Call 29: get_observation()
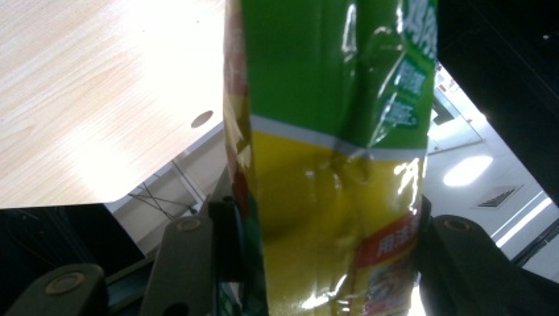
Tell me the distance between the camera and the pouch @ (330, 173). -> 60mm
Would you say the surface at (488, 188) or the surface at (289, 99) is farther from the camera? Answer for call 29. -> the surface at (488, 188)
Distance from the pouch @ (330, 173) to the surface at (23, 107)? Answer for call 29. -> 333mm
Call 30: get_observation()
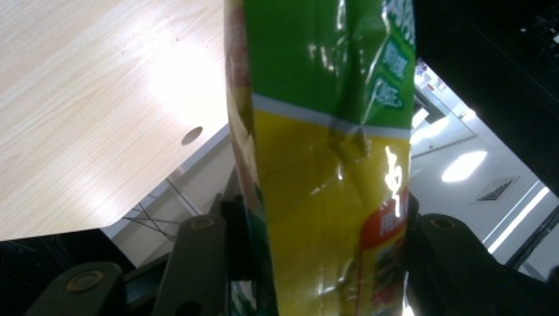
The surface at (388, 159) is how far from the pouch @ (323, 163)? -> 15mm
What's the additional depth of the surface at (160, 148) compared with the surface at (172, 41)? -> 193mm
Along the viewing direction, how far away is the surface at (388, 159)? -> 63mm
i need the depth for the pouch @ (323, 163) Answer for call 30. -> 60mm
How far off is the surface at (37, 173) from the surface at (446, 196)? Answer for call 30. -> 3123mm
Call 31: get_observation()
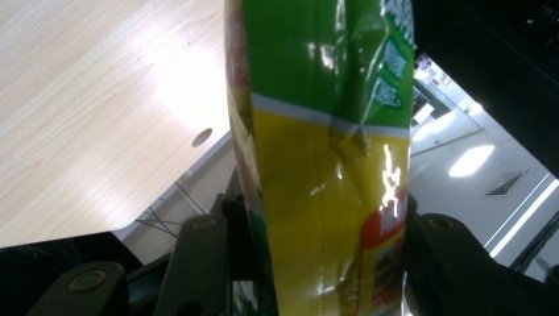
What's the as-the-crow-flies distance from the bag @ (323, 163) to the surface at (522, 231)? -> 2892mm
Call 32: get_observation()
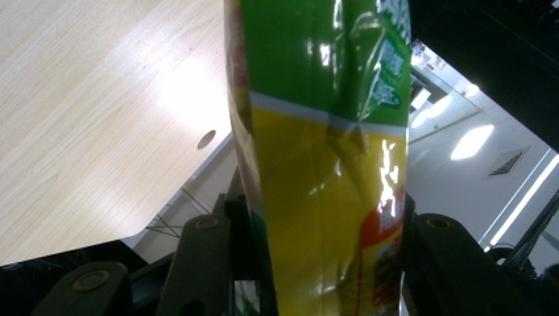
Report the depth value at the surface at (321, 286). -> 67mm
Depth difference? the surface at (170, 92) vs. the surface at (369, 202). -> 313mm
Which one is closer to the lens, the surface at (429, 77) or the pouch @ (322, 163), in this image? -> the pouch @ (322, 163)
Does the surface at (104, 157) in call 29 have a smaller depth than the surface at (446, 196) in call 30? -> yep
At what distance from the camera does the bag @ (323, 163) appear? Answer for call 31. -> 60mm
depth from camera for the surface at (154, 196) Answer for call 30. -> 1752mm
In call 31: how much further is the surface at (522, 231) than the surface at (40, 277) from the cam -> 1055mm
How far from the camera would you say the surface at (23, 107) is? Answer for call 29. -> 270mm
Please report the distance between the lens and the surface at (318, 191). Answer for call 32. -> 61mm
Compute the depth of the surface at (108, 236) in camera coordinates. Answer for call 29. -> 1323mm
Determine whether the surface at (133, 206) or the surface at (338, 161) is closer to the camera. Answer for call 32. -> the surface at (338, 161)
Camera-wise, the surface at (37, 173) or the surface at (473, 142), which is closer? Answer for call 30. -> the surface at (37, 173)
